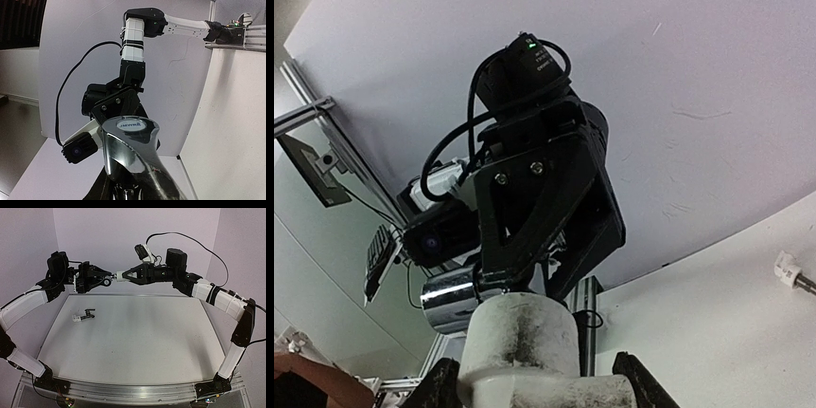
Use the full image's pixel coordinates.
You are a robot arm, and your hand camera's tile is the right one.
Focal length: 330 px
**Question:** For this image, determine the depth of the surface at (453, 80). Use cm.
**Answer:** 58.4 cm

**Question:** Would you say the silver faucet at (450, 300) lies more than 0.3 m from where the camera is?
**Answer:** no

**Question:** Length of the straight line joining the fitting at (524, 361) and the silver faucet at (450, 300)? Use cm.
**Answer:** 6.6 cm

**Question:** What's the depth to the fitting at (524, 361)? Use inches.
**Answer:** 3.1 in

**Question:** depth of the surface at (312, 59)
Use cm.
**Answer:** 58.2 cm

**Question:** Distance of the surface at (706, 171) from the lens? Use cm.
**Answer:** 60.1 cm

